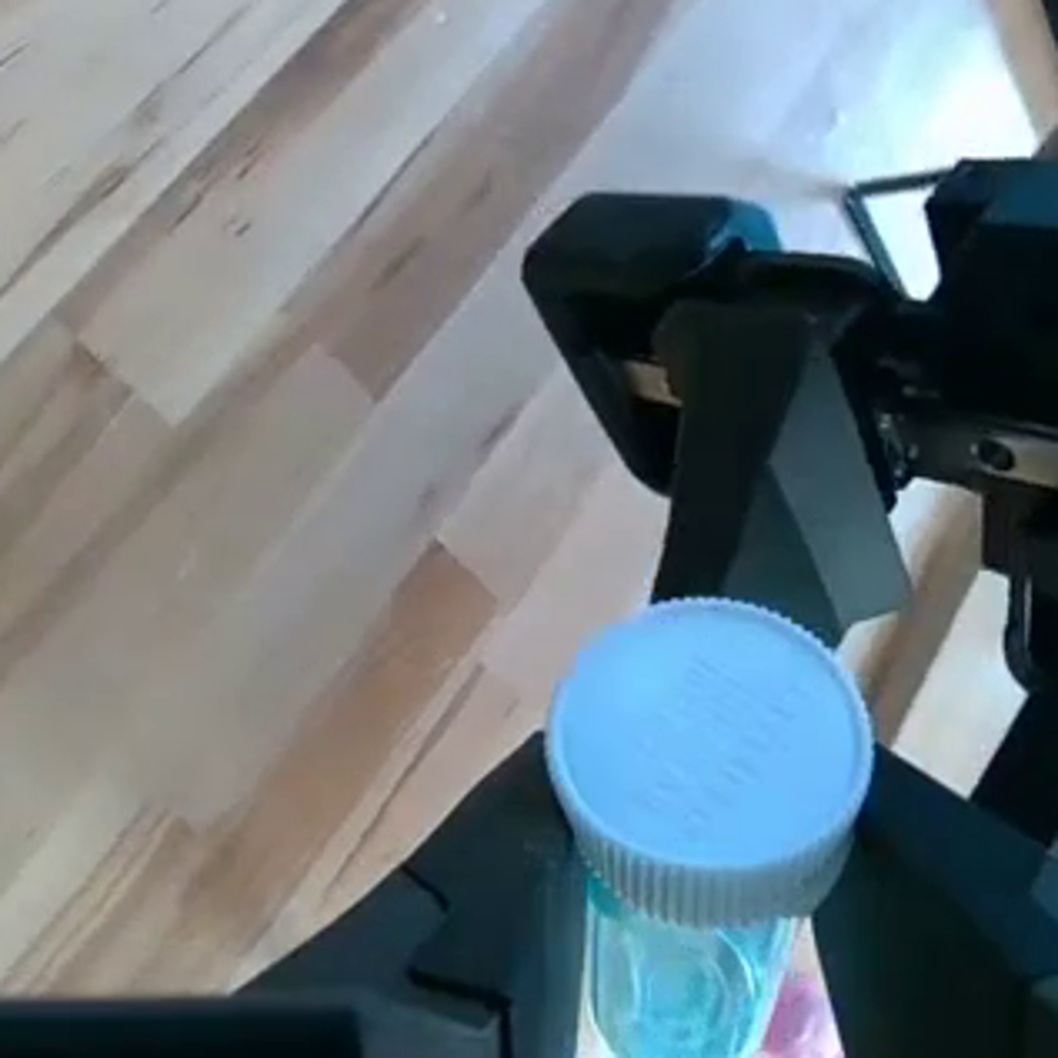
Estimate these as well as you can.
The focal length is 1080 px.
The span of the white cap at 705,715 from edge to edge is 3 centimetres.
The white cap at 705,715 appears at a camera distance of 9 centimetres.
